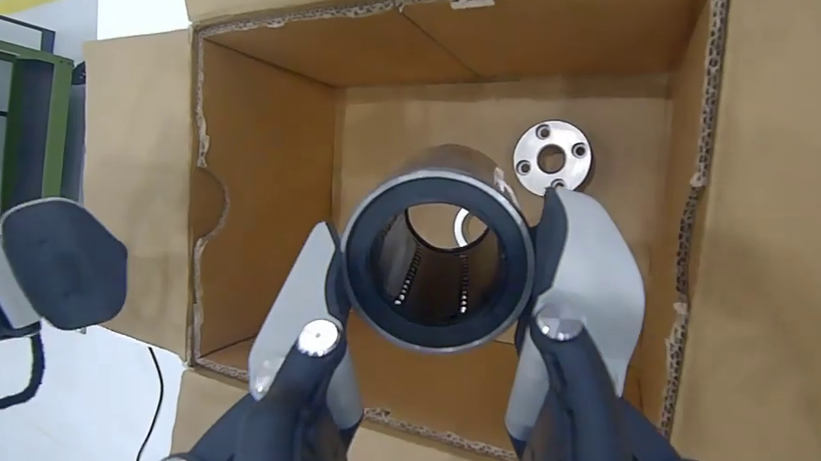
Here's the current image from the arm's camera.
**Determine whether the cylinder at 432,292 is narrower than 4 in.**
yes

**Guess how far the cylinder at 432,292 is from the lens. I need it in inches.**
5.2

